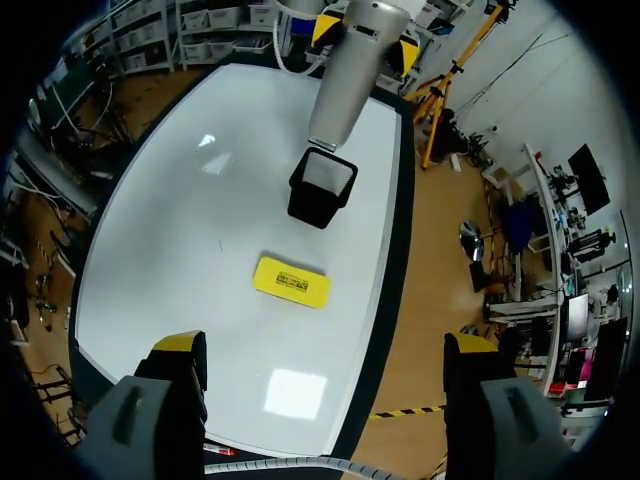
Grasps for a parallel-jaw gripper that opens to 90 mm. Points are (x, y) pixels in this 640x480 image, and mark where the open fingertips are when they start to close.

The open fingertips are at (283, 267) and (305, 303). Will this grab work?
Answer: No

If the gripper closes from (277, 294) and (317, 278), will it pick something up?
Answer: No

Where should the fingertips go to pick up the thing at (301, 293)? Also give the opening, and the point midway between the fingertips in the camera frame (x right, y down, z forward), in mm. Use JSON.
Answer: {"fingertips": [[284, 306], [297, 263]], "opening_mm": 70, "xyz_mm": [-52, 60, 314]}

